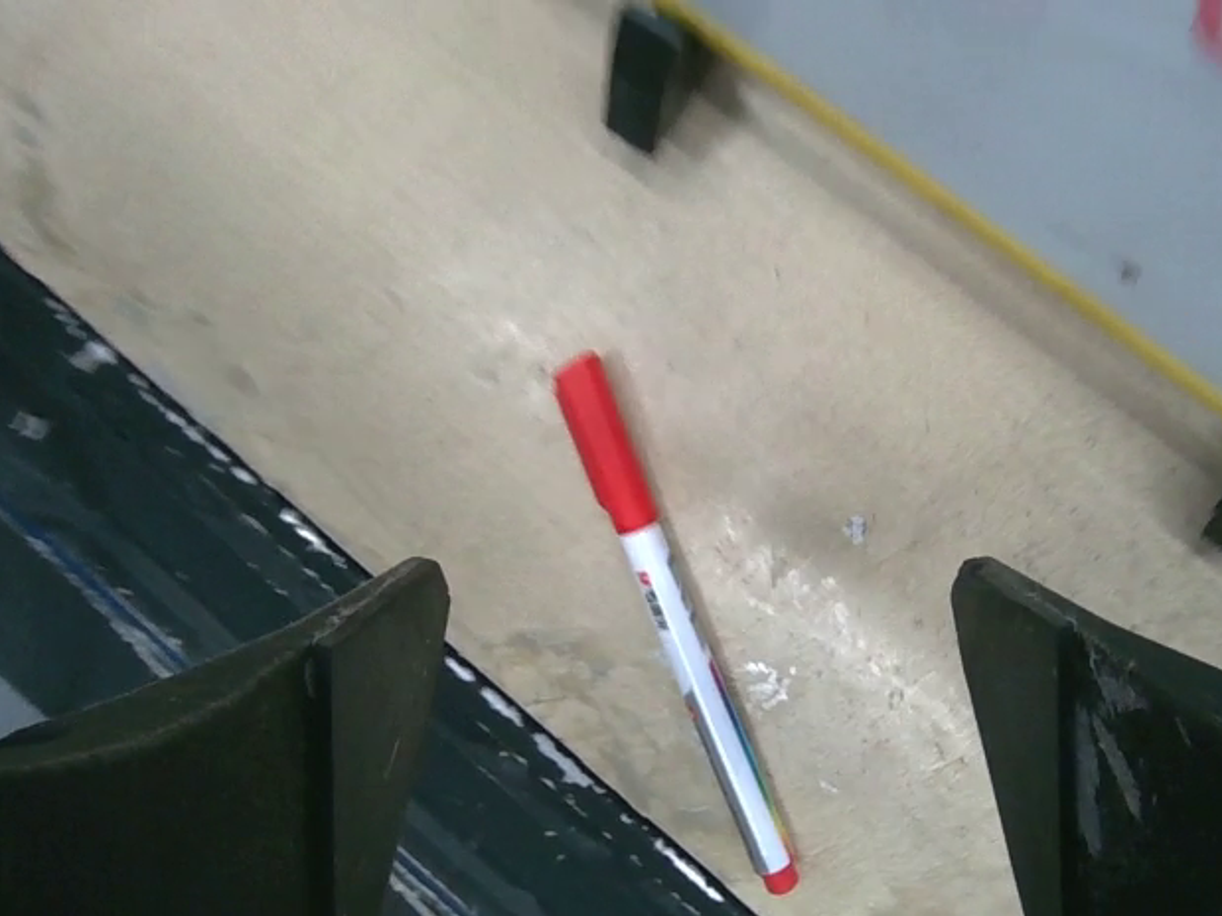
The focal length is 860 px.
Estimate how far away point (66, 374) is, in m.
0.233
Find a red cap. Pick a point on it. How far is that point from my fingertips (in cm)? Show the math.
Where the fingertips would meet: pixel (700, 637), depth ≈ 14.8 cm
Red cap: pixel (587, 403), depth ≈ 19.8 cm
Ahead = object depth − fingertip depth = 19.8 − 14.8 = 5.0 cm
Right of the fingertips ≈ -2.7 cm
Down from the fingertips ≈ -4.5 cm
Straight-line distance = √(ahead² + right² + down²) = √(5.0² + (-2.7)² + (-4.5)²) = 7.2 cm
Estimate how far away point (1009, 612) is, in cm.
12.3
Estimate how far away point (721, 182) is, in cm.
18.7
